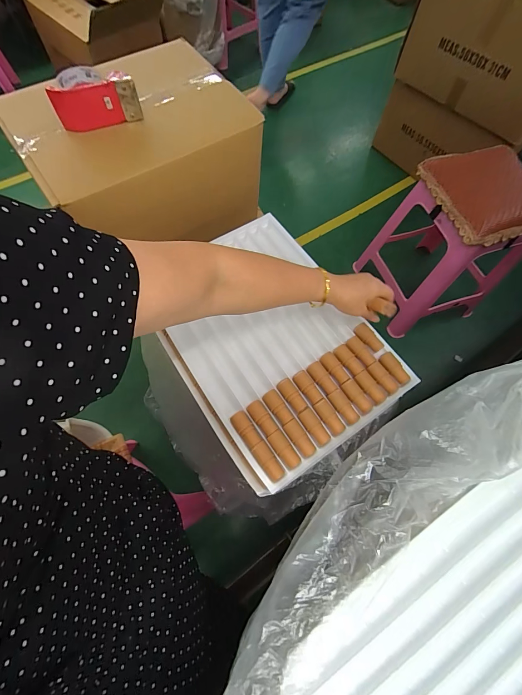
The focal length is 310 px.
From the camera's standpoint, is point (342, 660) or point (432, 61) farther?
point (432, 61)

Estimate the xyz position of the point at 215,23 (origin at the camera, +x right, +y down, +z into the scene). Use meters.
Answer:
(-0.223, -1.571, 1.506)

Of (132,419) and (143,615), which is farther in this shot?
(132,419)

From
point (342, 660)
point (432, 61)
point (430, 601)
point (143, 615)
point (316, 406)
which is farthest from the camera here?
point (432, 61)

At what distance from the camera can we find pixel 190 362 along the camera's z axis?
536mm

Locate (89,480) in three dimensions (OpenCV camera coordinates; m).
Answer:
(-0.174, 0.135, 0.315)

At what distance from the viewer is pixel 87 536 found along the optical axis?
0.290 meters

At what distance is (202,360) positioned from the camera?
0.534 meters

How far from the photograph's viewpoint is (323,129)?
1629mm

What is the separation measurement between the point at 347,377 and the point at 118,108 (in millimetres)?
653

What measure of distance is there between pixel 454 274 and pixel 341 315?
0.550 meters

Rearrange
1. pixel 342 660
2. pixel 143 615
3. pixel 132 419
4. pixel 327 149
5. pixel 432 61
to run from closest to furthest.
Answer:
1. pixel 342 660
2. pixel 143 615
3. pixel 132 419
4. pixel 432 61
5. pixel 327 149

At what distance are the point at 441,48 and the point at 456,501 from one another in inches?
57.89

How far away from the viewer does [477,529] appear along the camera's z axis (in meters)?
0.310

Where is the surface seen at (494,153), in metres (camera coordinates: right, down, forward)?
(0.635, -0.527, 0.845)

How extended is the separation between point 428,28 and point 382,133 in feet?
1.407

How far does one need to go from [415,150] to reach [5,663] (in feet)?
6.019

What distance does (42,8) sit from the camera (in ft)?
4.555

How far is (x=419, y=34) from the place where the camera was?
1.104 meters

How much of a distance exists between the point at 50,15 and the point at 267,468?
213.8cm

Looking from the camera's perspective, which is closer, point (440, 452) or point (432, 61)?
point (440, 452)

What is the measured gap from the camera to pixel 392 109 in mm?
1378

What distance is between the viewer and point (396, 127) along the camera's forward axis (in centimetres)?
141.6
